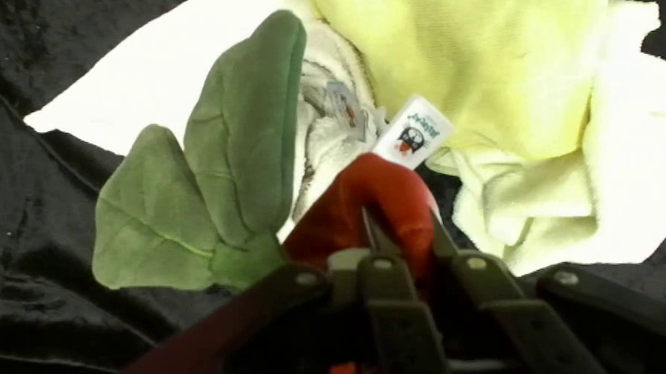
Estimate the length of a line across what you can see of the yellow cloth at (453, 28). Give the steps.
Actual size ≈ 14.2 cm
Edges: (334, 28), (599, 28)
Size in the image = 599 − 334 = 265 px
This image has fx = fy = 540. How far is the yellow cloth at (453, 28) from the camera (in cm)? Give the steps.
Depth = focal length × actual size ÷ size in the image = 540 × 14.2 ÷ 265 = 28.9 cm
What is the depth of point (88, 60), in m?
0.358
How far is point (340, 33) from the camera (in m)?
0.326
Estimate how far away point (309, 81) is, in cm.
31.2
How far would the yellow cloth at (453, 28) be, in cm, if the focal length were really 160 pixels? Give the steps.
Depth = focal length × actual size ÷ size in the image = 160 × 14.2 ÷ 265 = 8.6 cm
